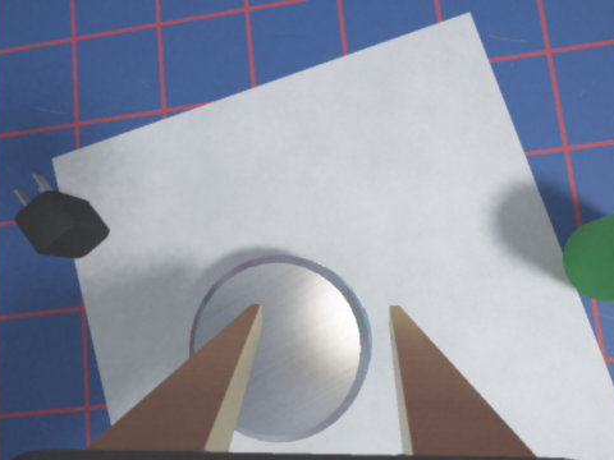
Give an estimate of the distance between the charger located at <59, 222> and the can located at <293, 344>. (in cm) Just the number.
12.9
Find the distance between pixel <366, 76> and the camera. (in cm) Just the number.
27.4
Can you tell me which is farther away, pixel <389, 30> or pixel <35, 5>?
pixel <35, 5>
